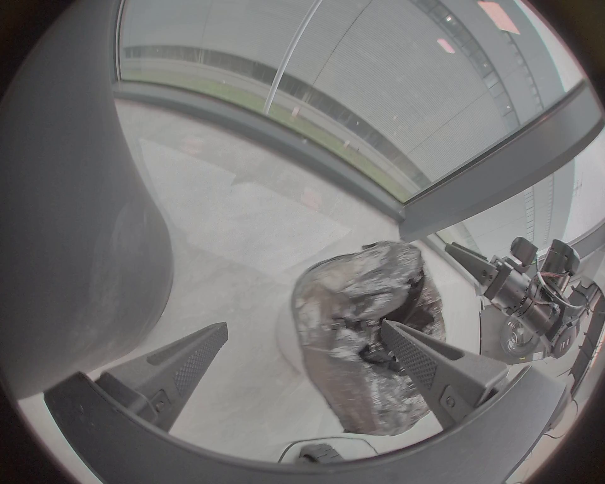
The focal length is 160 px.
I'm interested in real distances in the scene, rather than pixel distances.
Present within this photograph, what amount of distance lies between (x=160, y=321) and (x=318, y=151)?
2.033 ft

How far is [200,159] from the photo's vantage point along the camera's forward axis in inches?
14.06

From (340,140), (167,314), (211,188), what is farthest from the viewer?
(340,140)

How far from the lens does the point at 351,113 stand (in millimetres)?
391

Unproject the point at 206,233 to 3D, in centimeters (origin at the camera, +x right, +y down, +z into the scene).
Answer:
(-20.4, -2.1, 31.7)

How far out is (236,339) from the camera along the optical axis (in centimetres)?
27.6

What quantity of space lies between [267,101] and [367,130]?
318mm

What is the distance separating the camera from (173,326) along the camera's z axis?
0.760ft

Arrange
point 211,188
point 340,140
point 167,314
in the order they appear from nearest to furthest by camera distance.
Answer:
point 167,314 → point 211,188 → point 340,140

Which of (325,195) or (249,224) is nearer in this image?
(249,224)

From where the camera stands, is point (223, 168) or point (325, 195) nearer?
point (223, 168)

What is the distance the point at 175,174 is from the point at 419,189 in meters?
0.814

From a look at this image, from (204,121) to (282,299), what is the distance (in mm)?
562

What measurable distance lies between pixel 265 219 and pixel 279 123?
0.333m

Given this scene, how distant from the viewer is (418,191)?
56.0 cm

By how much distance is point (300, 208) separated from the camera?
0.448 meters

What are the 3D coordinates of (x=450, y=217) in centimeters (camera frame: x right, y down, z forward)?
(49.3, -8.6, 42.8)

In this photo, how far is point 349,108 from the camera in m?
0.377

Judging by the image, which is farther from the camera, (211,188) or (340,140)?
(340,140)

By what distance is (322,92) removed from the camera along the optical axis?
0.352 m

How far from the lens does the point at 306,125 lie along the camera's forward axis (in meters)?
0.451

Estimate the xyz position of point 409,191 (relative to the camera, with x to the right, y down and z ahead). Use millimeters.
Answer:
(432, -211, 575)

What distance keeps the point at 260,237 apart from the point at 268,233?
0.023 meters
